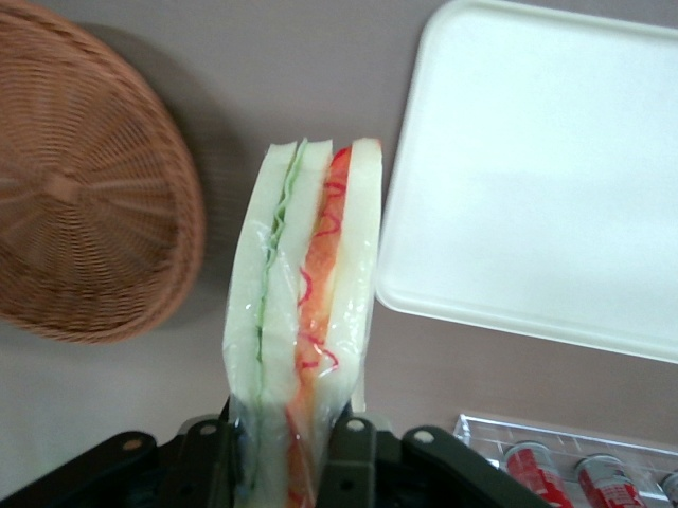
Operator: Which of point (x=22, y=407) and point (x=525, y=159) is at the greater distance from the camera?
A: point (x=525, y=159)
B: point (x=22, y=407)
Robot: B: point (x=22, y=407)
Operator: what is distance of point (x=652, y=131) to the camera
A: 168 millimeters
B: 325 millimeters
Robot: B: 325 millimeters
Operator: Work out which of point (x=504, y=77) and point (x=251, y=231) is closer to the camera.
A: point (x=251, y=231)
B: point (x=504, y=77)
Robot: A: point (x=251, y=231)
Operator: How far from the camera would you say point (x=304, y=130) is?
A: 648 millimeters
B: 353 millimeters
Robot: B: 353 millimeters
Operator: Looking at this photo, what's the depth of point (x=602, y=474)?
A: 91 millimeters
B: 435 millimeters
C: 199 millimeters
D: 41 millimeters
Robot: B: 435 millimeters
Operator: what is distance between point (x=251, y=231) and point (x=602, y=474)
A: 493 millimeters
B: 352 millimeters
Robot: A: 493 millimeters
